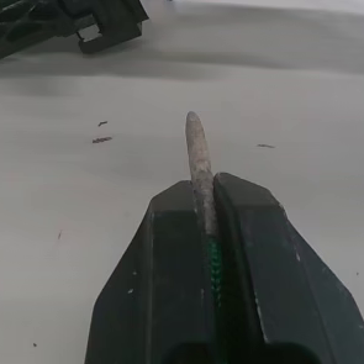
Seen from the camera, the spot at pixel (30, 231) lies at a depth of 15.2 cm.
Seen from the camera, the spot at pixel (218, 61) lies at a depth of 22.1 cm.
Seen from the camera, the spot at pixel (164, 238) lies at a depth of 7.3 cm.
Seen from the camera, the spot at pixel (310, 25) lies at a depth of 25.1 cm.
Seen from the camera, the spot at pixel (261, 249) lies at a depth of 7.1 cm.
